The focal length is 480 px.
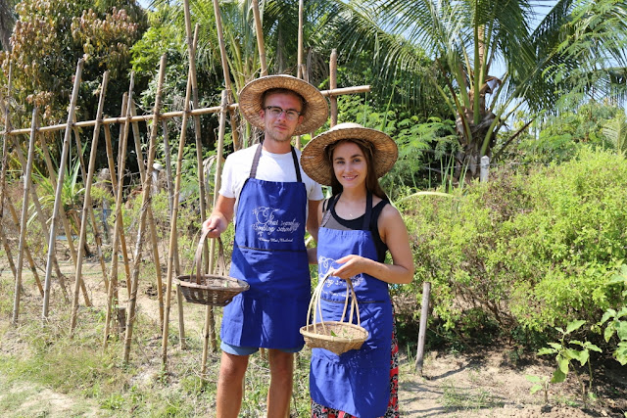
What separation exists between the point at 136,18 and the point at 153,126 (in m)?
11.9

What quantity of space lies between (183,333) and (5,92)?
35.9ft

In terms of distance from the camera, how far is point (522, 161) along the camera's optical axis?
308 inches

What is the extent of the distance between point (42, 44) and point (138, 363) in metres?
11.3

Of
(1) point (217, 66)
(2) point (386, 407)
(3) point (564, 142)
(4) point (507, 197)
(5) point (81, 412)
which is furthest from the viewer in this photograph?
(1) point (217, 66)

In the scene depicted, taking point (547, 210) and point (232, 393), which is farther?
point (547, 210)

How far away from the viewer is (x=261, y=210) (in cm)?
224

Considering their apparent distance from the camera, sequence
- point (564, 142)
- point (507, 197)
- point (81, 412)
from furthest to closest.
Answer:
point (564, 142), point (507, 197), point (81, 412)

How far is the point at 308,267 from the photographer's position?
7.63ft

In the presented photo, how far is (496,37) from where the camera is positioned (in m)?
7.24

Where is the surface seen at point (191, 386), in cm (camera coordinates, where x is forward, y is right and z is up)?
(329, -84, -122)

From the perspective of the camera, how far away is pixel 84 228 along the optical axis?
402cm

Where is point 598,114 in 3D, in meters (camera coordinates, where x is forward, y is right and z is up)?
(6.62, 3.95, 1.32)

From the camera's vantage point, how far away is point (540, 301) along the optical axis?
3.18 metres

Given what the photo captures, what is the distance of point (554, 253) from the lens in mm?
3102

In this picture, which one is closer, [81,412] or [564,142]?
[81,412]

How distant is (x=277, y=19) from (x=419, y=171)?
12.6 ft

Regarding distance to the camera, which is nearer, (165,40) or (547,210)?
(547,210)

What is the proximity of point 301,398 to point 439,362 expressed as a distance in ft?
4.23

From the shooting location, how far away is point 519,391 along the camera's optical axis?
3.28 m

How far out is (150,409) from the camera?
3057 millimetres

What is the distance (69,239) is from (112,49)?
9.20m

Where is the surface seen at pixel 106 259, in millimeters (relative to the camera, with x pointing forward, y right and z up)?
(7801, -3386, -833)
